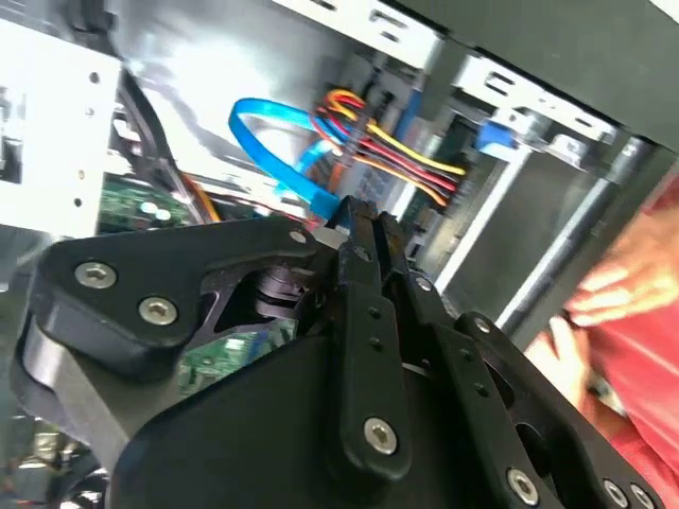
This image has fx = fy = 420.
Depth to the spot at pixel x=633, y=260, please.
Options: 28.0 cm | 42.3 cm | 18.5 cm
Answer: 42.3 cm
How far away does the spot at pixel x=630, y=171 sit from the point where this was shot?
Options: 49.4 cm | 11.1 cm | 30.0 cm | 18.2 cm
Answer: 18.2 cm
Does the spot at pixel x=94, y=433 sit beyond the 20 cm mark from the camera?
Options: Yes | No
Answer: No
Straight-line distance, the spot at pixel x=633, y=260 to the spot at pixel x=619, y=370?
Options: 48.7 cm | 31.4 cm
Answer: 31.4 cm
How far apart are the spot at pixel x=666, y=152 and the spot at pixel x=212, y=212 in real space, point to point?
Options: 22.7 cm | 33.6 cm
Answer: 22.7 cm
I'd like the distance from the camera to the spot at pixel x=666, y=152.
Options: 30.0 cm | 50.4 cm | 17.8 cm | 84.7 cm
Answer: 17.8 cm
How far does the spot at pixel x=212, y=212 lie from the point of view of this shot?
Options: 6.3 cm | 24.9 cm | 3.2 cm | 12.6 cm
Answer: 24.9 cm
